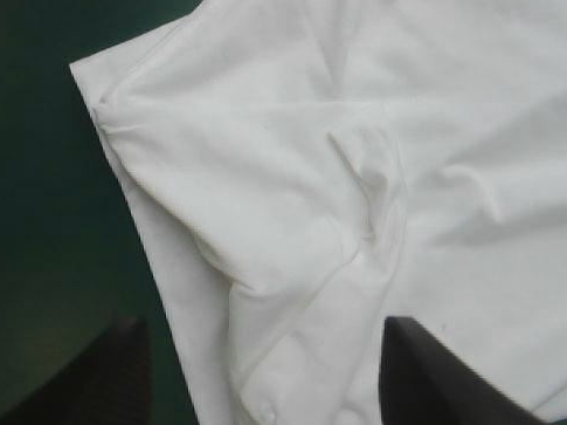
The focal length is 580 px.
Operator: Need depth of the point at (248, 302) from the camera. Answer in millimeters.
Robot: about 299 millimeters
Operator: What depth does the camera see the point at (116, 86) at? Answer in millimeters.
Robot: about 304 millimeters
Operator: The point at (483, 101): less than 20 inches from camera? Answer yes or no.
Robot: yes
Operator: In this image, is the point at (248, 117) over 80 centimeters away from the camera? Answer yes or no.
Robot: no
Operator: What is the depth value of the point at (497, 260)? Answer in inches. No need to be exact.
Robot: about 12 inches
